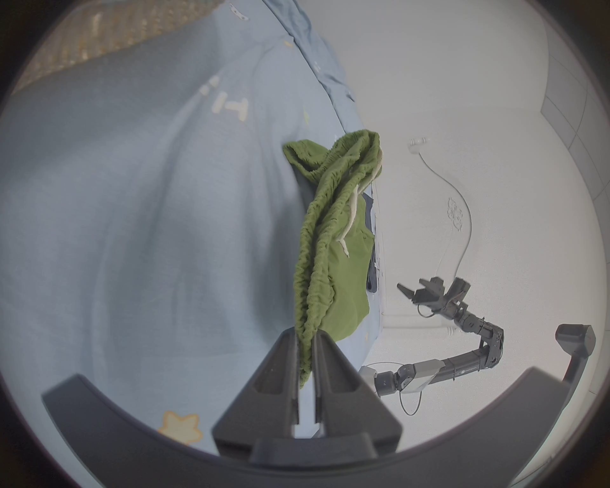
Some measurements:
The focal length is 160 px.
Is it point (x=333, y=103) or point (x=396, y=227) that's farther from the camera?
Point (x=396, y=227).
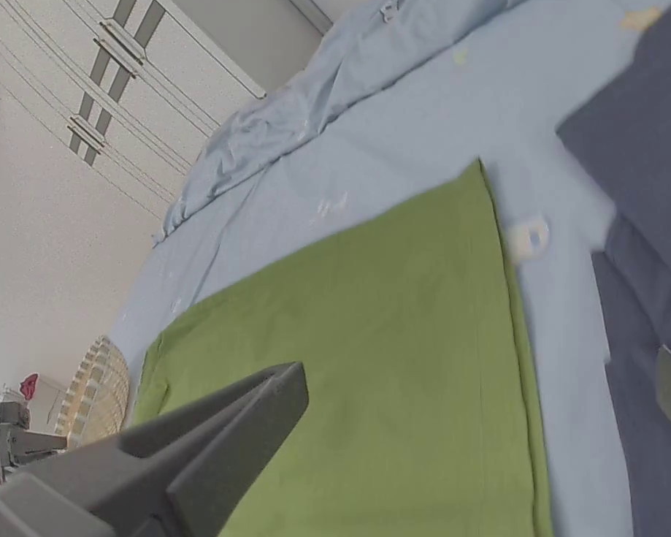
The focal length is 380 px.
Is it point (x=351, y=131) or point (x=380, y=172) that's farther from the camera?
Point (x=351, y=131).
